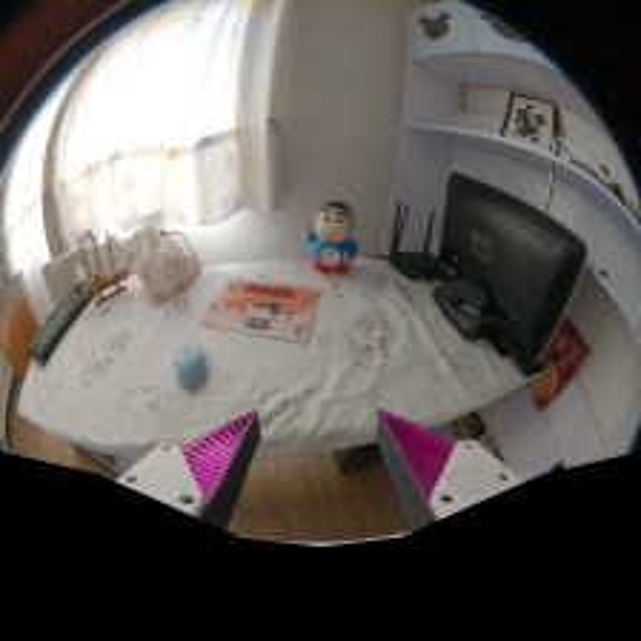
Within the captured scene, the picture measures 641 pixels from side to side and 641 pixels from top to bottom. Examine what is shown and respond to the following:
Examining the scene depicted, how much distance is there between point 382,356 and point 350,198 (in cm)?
67.8

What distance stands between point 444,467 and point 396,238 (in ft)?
2.728

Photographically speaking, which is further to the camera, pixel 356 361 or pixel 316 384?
pixel 356 361

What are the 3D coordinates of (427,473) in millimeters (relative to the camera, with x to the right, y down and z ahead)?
(42, 61, 78)

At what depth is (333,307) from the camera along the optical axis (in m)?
0.627

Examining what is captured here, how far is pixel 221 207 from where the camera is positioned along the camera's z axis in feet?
2.373

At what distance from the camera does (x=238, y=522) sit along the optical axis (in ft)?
2.499

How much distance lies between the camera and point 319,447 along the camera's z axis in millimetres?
378

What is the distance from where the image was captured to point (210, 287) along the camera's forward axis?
64.8cm

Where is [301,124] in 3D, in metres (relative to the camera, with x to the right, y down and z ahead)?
(-0.067, -0.691, 0.683)

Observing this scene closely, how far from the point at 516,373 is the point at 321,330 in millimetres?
533

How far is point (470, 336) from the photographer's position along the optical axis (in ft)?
1.850

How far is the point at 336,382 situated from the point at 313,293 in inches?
11.16

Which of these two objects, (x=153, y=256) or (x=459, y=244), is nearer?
(x=153, y=256)

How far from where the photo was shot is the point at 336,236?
641 mm

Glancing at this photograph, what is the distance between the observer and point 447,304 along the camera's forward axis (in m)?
0.625

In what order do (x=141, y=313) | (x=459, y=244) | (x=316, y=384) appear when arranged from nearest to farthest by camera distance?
(x=316, y=384), (x=141, y=313), (x=459, y=244)

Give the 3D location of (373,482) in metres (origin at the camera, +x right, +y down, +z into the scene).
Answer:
(0.247, 0.766, 0.978)

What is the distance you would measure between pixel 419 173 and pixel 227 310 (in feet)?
2.950

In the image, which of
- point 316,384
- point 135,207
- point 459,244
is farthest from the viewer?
point 135,207

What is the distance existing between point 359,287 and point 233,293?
0.351 meters

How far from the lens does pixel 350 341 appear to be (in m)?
0.538

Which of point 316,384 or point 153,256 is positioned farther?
point 153,256
